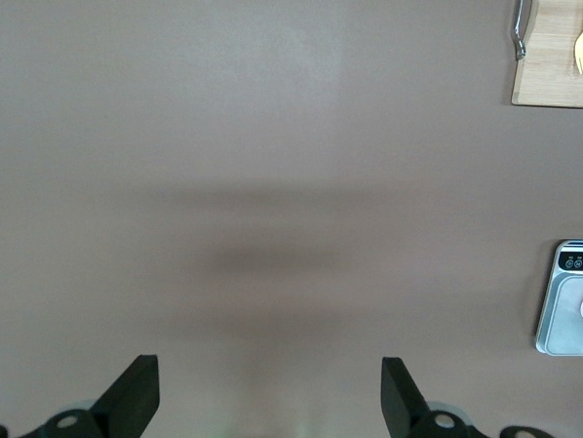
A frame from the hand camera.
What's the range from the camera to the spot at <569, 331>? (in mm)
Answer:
I'd say 607 millimeters.
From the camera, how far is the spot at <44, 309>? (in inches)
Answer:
23.1 inches.
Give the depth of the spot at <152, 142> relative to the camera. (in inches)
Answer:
About 20.8 inches from the camera.
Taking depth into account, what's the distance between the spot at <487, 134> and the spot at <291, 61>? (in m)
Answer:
They're about 0.303 meters apart.
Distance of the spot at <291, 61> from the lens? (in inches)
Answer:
The depth is 20.1 inches.
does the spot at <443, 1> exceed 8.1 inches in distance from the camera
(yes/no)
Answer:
yes
